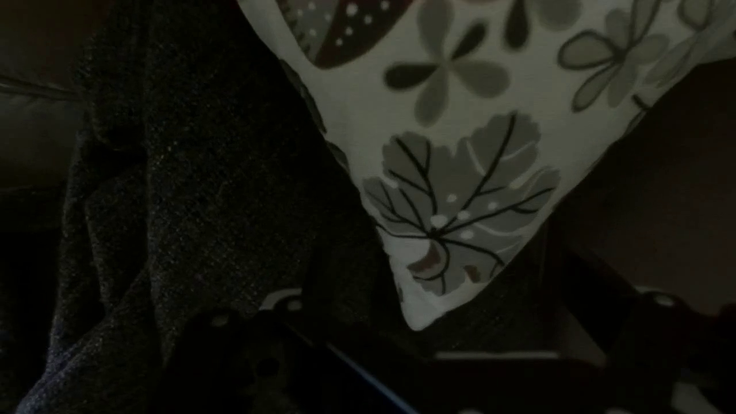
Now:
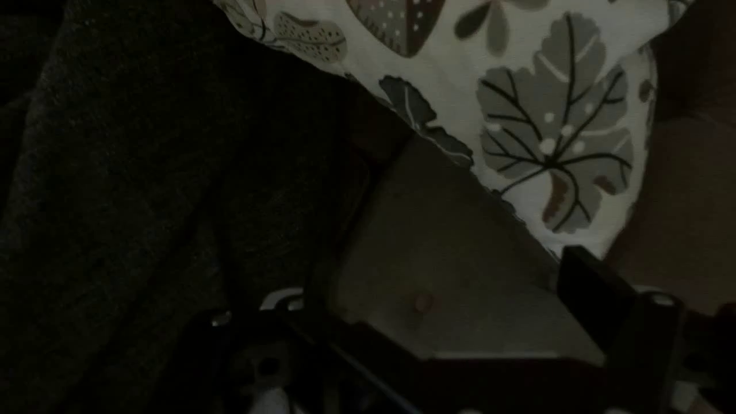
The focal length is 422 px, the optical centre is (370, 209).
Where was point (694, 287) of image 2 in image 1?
out of view
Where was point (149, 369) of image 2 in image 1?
out of view
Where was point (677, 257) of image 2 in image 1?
out of view
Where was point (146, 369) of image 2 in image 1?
out of view
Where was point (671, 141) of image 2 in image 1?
out of view
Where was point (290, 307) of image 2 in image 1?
on the gripper
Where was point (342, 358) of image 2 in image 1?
on the gripper
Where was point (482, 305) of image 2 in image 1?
out of view
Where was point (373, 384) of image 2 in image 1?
on the gripper
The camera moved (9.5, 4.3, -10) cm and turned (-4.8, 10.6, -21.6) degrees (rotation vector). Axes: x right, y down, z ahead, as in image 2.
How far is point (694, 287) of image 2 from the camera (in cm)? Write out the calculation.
In image 1: out of view, so can't triangulate
Estimated depth ≈ 26.6 cm
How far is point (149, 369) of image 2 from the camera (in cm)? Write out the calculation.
In image 1: out of view, so can't triangulate
Estimated depth ≈ 41.9 cm
